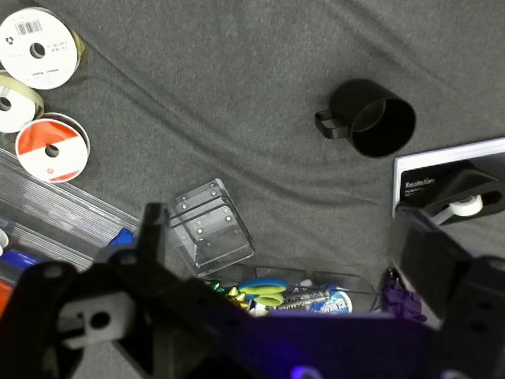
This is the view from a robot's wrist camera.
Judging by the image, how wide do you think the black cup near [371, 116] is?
12.1cm
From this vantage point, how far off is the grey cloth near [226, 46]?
57.2cm
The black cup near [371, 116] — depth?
60.5cm
